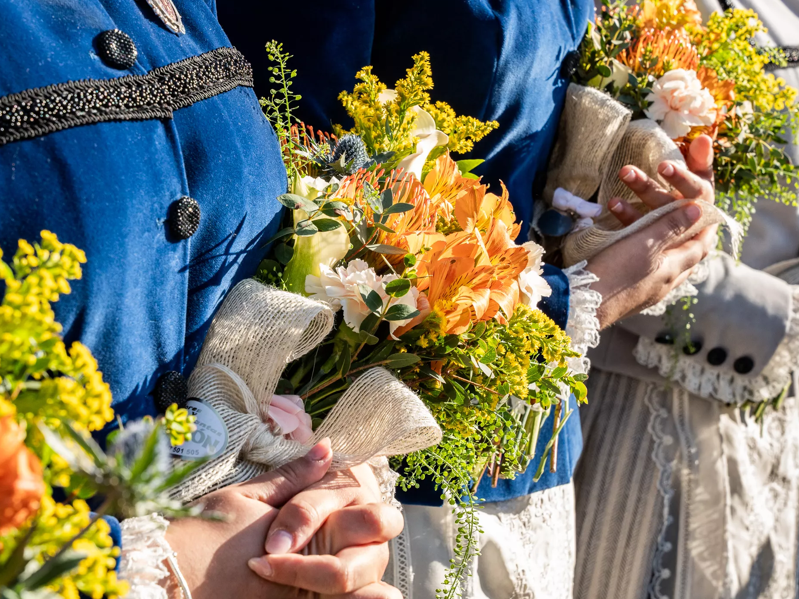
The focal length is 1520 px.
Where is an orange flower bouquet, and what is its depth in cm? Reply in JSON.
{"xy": [419, 292], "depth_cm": 78.8}
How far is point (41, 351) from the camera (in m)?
0.56
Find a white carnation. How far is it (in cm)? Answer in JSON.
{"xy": [353, 290], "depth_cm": 77.5}
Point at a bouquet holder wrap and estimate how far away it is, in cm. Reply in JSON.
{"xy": [254, 383], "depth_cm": 75.6}
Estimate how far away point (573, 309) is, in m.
0.95
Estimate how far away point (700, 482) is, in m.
1.21
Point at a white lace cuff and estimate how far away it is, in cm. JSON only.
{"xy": [733, 380], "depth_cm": 120.3}
